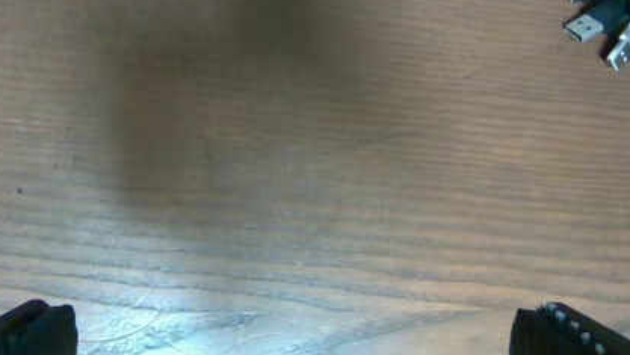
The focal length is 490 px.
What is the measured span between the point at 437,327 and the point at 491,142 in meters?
0.094

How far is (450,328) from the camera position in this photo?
0.241 metres

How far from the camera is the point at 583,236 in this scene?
255 millimetres

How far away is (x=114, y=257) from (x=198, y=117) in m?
0.072

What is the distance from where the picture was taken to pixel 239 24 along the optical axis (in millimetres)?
223

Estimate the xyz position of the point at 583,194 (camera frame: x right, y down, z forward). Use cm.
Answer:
(13.7, 0.8, 25.5)

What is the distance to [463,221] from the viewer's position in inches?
9.55

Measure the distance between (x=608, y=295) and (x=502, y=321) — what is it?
0.197 feet

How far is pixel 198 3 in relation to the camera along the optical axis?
0.220 meters

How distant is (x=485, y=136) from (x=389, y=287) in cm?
8.8

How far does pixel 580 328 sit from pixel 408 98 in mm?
167

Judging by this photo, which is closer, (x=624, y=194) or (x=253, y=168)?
(x=253, y=168)

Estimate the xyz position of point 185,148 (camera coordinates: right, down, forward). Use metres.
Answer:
(-0.058, -0.013, 0.218)

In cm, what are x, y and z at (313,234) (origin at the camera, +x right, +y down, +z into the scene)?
(-0.1, 2.6, 22.9)

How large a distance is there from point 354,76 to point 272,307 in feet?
0.374

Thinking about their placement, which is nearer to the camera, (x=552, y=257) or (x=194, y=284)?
(x=194, y=284)

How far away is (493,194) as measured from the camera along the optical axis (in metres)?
0.246

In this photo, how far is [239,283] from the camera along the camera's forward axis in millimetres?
222

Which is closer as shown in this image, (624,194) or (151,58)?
(151,58)

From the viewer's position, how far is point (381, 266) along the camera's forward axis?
0.769ft

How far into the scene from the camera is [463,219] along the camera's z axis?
0.243 meters
